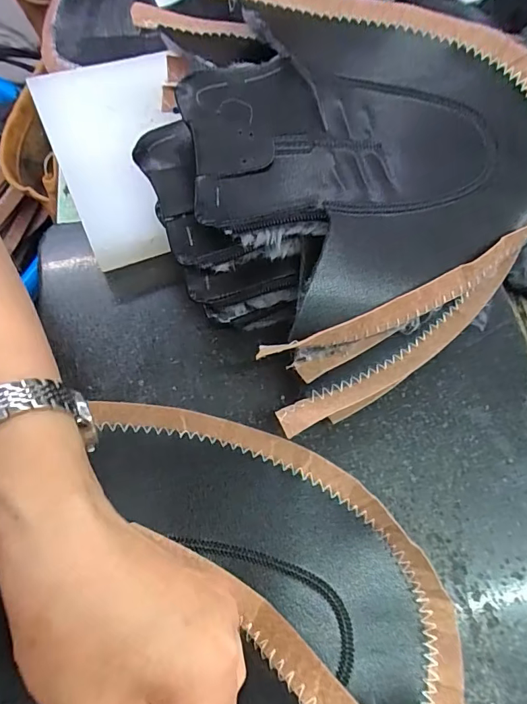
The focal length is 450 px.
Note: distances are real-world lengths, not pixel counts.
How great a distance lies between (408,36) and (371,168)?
10.4cm

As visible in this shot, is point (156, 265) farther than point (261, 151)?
Yes

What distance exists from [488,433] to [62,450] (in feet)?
0.767

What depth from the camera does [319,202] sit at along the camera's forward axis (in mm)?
239

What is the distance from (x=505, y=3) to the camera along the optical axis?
45.3 centimetres

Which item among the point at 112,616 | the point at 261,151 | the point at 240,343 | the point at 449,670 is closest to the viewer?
the point at 112,616

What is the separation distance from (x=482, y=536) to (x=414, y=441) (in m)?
0.061

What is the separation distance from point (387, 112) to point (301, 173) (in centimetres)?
7.5

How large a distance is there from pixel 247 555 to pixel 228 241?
0.163 meters

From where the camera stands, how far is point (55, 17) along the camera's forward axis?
453 millimetres

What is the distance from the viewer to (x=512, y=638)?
0.219m

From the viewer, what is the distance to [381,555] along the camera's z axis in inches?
8.78

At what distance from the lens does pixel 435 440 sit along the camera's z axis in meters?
0.263

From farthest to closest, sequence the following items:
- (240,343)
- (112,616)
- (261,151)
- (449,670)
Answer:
1. (240,343)
2. (261,151)
3. (449,670)
4. (112,616)

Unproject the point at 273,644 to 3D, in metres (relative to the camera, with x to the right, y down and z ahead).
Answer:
(0.004, 0.129, 0.190)

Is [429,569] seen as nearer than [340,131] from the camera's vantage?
Yes

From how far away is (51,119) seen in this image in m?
0.354

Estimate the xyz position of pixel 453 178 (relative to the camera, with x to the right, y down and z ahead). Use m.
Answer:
(0.112, -0.101, 0.273)

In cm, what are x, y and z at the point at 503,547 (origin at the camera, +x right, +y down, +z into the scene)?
(12.9, 10.6, 23.8)

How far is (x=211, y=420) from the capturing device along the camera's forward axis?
0.805 feet

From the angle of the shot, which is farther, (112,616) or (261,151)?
(261,151)

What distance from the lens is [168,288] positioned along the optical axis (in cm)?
29.9

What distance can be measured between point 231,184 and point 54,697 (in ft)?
0.750
